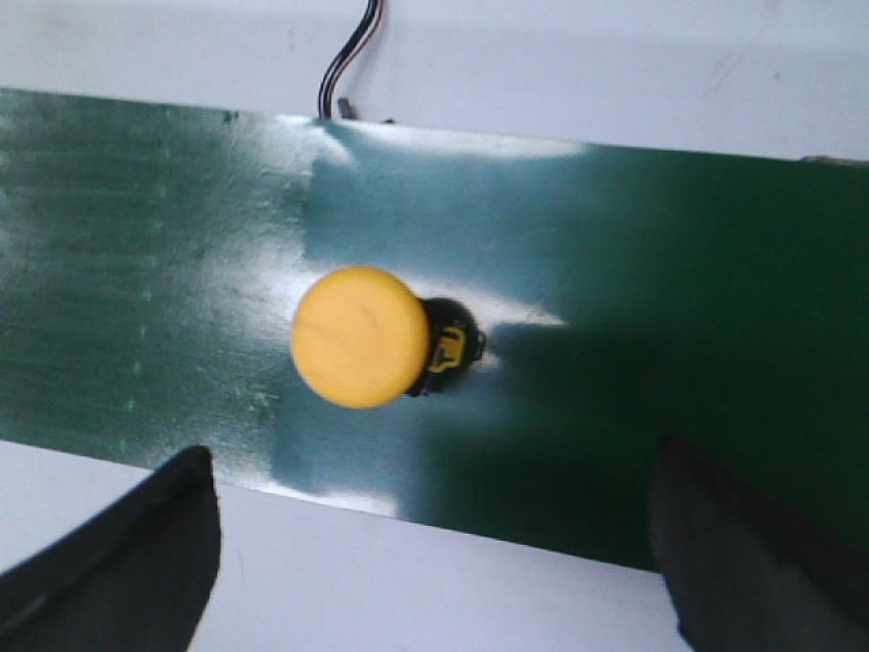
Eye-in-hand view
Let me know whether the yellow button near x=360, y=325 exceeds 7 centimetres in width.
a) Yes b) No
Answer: b
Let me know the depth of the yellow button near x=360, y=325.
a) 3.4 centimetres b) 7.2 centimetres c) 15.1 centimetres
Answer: c
